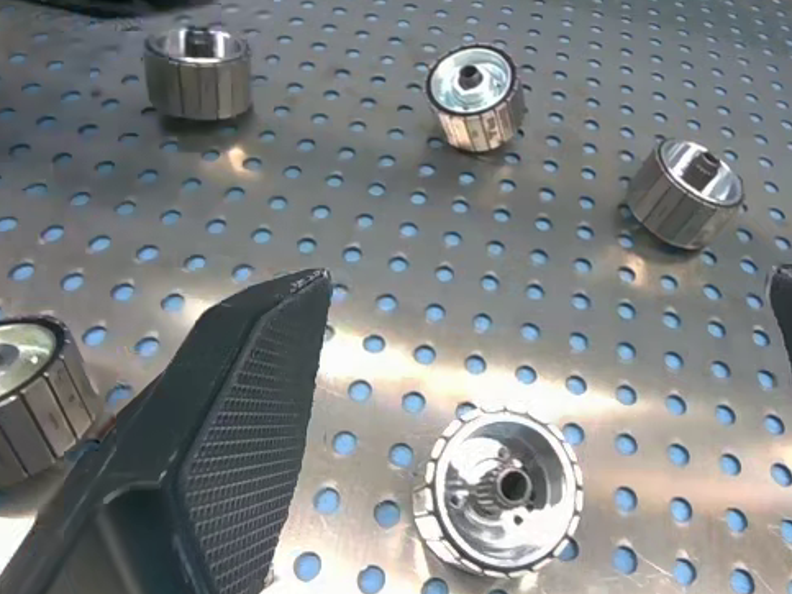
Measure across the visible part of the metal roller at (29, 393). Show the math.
True span: about 3.6 cm
Opposite edges: (29, 319), (29, 476)
Apparent span = 476 - 319 = 157 px
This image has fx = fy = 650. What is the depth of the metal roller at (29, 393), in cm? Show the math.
Distance = focal length * true span / apparent span = 650 * 3.6 / 157 = 14.9 cm
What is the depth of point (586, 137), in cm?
27.1
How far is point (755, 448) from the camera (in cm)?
19.1
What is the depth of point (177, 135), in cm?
23.6
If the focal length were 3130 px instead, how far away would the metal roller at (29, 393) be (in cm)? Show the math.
Distance = focal length * true span / apparent span = 3130 * 3.6 / 157 = 71.8 cm
